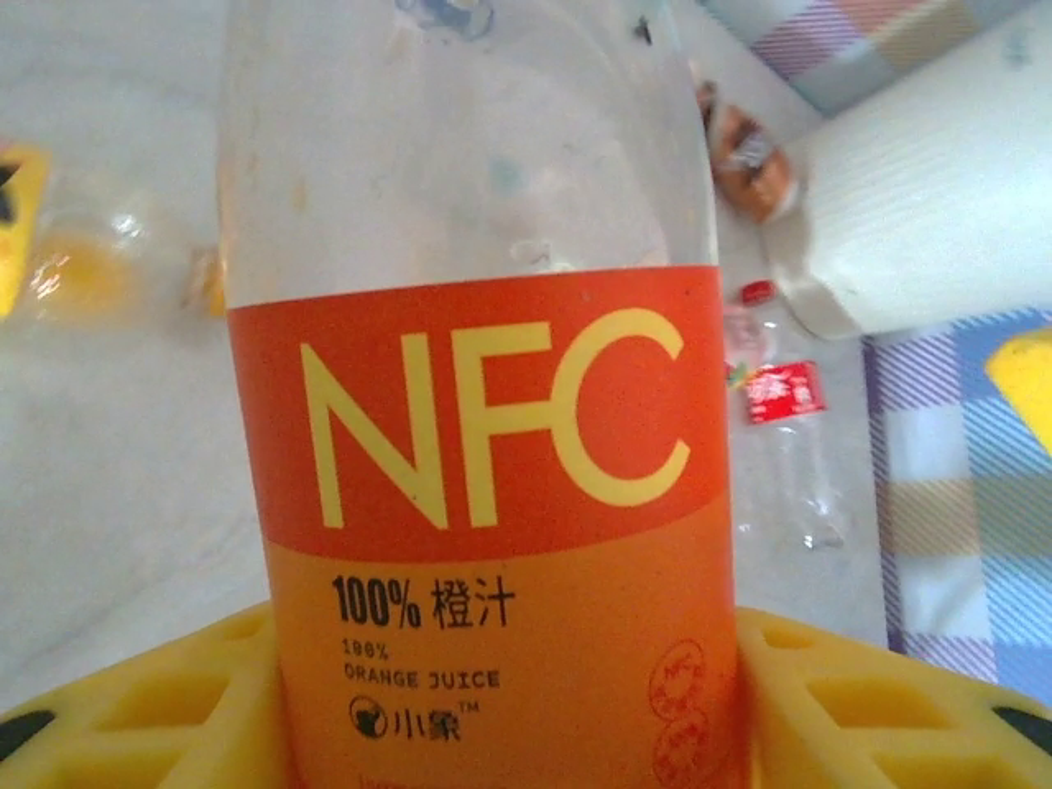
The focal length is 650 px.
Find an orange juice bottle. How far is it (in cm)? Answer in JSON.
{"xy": [469, 253], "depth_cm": 5.8}
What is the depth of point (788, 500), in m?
0.60
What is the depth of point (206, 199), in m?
0.32
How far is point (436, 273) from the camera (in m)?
0.06
